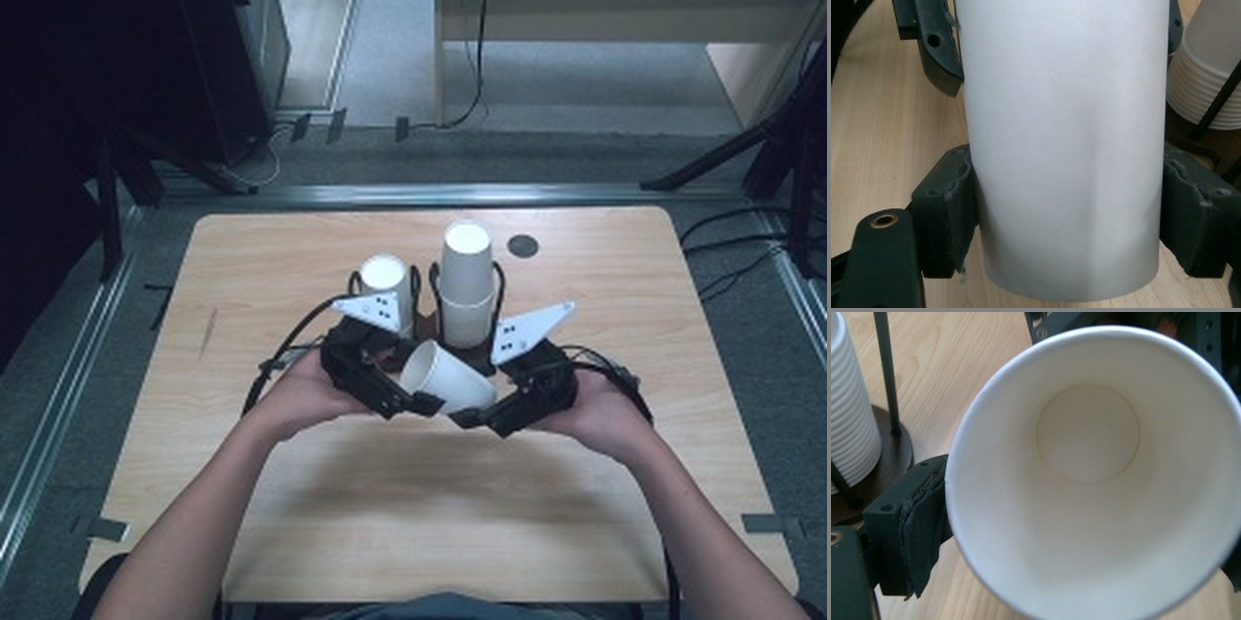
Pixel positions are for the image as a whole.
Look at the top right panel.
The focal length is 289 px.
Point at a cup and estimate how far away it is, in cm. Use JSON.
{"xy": [1063, 137], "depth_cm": 6.8}
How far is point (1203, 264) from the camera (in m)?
0.070
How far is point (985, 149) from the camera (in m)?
0.076
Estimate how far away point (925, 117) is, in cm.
26.5
